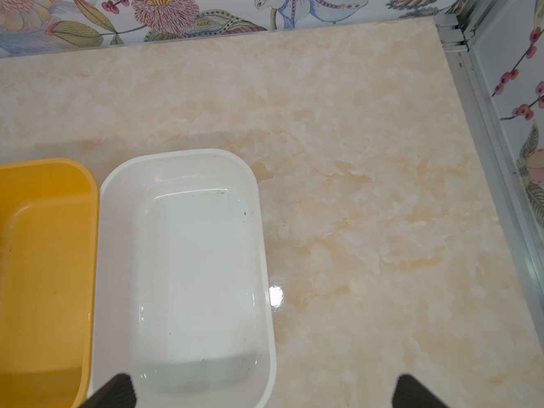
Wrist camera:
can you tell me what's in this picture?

a yellow bin and a white bin sit side by side on a shiny beige marbled surface, with floral-patterned panels around the edges and two dark gripper tips at the bottom.

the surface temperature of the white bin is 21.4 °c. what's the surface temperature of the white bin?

the white bin's surface temperature is 21.4 °c.

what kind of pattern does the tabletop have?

marble-like, with tan veining

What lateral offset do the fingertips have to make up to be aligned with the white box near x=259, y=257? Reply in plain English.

With respect to the gripper tips, the lateral displacement of the white box near x=259, y=257 is 0.7 cm to the left.

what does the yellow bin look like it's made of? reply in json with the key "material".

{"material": "plastic"}

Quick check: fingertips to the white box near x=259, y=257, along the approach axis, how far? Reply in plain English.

The along-axis distance from the fingertips to the white box near x=259, y=257 works out to 16.7 cm.

